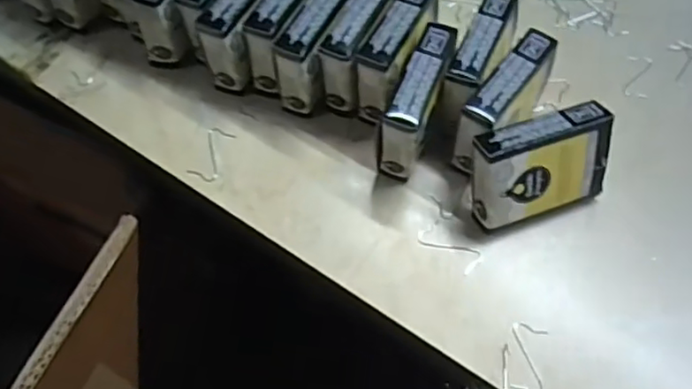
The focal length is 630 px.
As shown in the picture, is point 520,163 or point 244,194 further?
point 244,194

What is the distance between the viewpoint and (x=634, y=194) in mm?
359

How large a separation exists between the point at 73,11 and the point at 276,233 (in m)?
0.198

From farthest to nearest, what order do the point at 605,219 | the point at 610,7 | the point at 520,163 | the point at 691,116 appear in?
the point at 610,7, the point at 691,116, the point at 605,219, the point at 520,163

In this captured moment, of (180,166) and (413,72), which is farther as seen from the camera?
(180,166)

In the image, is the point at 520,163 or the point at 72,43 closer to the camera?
the point at 520,163

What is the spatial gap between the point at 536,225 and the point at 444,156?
0.216 feet

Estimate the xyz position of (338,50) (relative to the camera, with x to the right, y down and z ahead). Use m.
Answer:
(-0.004, -0.079, 0.342)

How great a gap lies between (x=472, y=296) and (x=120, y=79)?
0.833 ft

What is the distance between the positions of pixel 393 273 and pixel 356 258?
0.022m

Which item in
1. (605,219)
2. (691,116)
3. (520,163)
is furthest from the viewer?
(691,116)

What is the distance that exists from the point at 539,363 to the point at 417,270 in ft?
0.253

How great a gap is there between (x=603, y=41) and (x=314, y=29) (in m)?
0.205

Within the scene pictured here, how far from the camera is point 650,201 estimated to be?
35.7 cm

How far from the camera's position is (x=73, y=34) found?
420 mm

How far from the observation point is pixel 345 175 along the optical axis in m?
0.367

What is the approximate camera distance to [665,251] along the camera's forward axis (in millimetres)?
340

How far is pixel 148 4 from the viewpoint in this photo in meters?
0.359

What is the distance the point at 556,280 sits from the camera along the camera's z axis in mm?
335

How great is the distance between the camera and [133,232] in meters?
0.403

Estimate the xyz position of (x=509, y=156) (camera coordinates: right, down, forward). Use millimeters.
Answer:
(82, -19, 309)

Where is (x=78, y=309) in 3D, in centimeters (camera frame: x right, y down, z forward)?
(-15.4, 6.6, 37.4)

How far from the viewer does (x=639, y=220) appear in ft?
1.150
